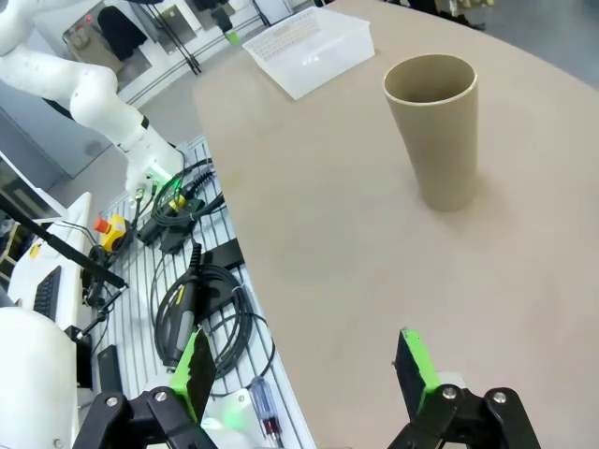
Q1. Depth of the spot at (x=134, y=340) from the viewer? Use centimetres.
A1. 64.7 centimetres

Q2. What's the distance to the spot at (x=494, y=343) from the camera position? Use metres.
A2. 0.265 metres

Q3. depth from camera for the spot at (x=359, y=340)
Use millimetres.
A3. 324 millimetres

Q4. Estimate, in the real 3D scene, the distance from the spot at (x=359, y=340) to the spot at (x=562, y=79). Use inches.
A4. 19.8 inches

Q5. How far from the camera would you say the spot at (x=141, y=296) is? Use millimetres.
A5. 710 millimetres

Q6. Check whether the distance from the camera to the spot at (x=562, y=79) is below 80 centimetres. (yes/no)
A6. Yes

